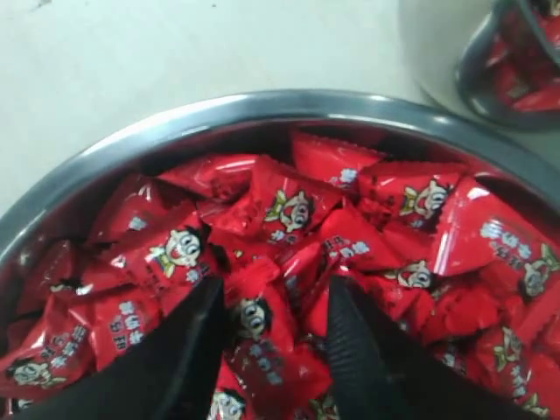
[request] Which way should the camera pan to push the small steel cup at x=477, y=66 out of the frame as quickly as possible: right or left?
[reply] Left.
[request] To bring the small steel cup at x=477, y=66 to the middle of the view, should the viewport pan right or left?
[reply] Right.
